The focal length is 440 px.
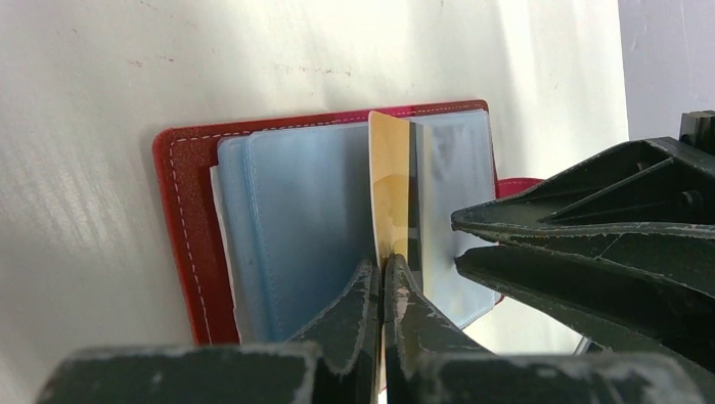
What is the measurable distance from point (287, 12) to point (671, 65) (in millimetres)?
449

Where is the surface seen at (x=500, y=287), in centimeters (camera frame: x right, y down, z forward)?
(5.4, 3.2, 16.2)

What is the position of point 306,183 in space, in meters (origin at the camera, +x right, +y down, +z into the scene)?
(-0.015, -0.005, 0.132)

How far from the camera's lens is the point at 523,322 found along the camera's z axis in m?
0.254

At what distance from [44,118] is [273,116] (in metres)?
0.056

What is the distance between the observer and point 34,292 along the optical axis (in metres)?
0.095

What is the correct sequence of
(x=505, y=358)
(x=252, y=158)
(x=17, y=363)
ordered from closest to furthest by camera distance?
(x=505, y=358) < (x=17, y=363) < (x=252, y=158)

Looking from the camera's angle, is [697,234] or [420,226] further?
[420,226]

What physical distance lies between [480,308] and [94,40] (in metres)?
0.173

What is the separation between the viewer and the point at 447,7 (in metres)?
0.195

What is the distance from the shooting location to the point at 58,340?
0.323 feet

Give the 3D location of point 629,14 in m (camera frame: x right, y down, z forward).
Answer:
(0.277, -0.191, 0.431)

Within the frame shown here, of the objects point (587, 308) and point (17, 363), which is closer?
point (17, 363)

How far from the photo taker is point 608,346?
0.440 feet

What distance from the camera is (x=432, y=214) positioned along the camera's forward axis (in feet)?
0.566

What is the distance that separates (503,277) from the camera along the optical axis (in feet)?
0.531

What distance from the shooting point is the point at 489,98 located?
0.725ft

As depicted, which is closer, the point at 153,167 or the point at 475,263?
the point at 153,167

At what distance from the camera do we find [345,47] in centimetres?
15.3

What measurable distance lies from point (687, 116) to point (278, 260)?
0.149 metres

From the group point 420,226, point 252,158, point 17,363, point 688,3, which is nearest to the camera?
point 17,363

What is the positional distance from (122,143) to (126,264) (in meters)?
0.028

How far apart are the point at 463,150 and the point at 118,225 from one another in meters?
0.135
